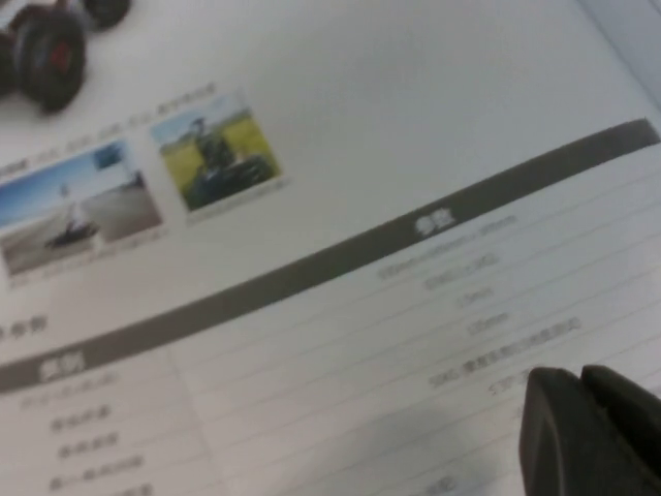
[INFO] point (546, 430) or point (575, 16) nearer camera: point (546, 430)
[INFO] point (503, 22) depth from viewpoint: 7 in
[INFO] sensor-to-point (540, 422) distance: 4 in
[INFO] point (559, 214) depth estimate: 7 in
